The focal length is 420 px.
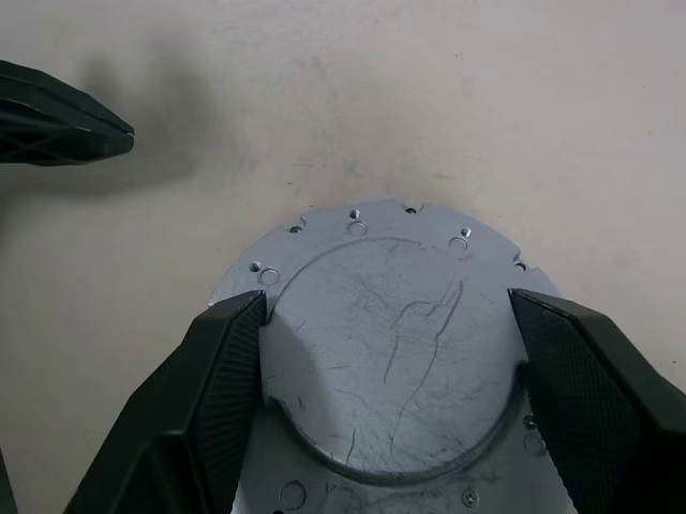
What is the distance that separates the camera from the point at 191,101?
18.5 centimetres

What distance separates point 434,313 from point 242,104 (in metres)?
0.14

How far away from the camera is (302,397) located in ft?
0.28

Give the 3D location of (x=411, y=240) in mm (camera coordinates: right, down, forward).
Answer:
(18, -4, 107)

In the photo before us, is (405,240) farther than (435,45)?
No

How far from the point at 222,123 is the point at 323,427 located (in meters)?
0.14

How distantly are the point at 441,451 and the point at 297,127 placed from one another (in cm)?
14.0

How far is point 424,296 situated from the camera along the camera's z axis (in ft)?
0.32

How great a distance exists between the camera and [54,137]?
0.452 ft

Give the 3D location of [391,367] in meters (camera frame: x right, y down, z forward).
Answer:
(0.011, 0.023, 0.088)

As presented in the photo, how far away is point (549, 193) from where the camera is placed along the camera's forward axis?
162 mm

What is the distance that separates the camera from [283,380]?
87mm

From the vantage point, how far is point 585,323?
0.238ft

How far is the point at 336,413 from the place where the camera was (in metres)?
0.08

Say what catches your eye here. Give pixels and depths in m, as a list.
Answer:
- lid [386,354]: 0.090 m

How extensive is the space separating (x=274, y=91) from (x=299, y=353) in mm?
138

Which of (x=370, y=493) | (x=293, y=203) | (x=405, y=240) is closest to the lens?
(x=370, y=493)

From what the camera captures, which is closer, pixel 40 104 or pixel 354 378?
pixel 354 378
